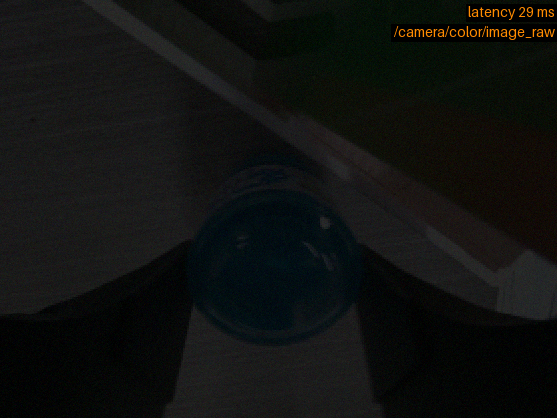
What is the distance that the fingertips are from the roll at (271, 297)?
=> 3.2cm, roughly.
